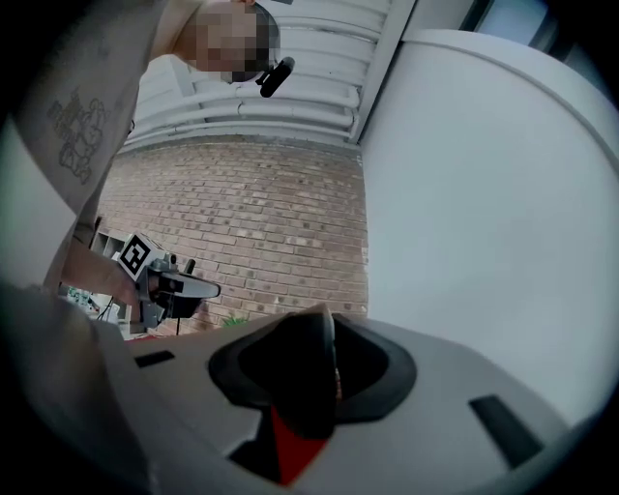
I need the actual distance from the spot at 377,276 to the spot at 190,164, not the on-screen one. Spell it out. One hundred seventy-seven centimetres
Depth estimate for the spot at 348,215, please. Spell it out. One hundred one centimetres
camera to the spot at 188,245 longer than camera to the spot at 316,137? Nope
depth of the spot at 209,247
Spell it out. Eighty-one centimetres
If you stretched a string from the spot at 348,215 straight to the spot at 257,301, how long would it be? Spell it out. Eighty-one centimetres
